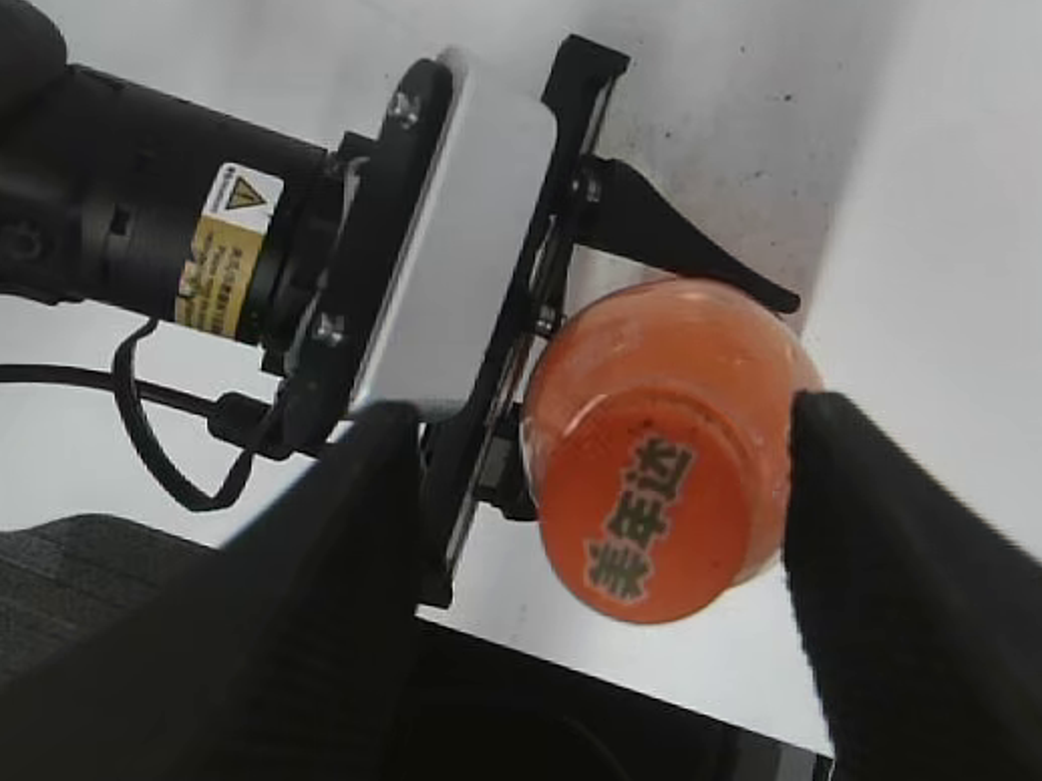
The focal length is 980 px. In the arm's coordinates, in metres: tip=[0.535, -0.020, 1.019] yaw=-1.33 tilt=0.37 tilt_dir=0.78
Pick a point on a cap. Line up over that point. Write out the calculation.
Cap: at (662, 518)
Going straight down, the gripper lands at: (646, 398)
Gap right in the picture ≈ 0.004 m
Gap up in the picture ≈ -0.018 m
Picture right, in the arm's axes = (cos(yaw), sin(yaw)) = (cos(-1.33), sin(-1.33)) = (0.238, -0.971)
Picture up, in the arm's axes = (-sin(yaw), cos(yaw)) = (0.971, 0.238)
Move = gap right * picture right + gap up * picture up = 0.004 * (0.238, -0.971) + (-0.018) * (0.971, 0.238) = (-0.017, -0.008) m
New position = tip + move = (0.535, -0.020) + (-0.017, -0.008) = (0.518, -0.028) m
Length of the move = sqrt((-0.017)^2 + (-0.008)^2) = 0.019 m
Lined up before moving (within 0.02 m)? 0.019 < 0.02, so yes
